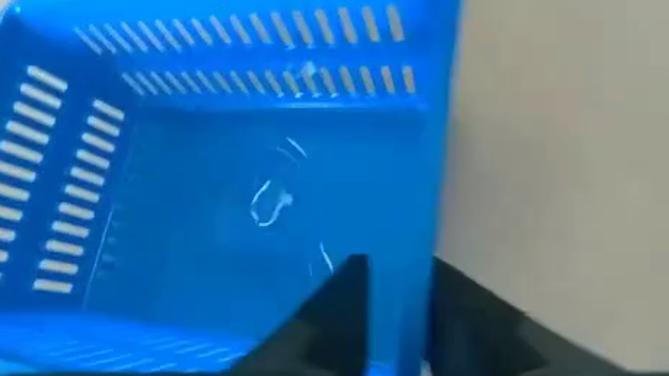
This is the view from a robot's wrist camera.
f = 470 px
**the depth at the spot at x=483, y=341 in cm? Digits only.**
6.5

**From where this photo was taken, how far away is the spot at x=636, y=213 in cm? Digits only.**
14.4

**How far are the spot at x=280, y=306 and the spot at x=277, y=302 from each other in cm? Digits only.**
0.2

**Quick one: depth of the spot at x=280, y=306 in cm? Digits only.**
16.3

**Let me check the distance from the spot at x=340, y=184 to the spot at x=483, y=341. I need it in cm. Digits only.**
10.9

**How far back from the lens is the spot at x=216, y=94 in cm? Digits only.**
18.6

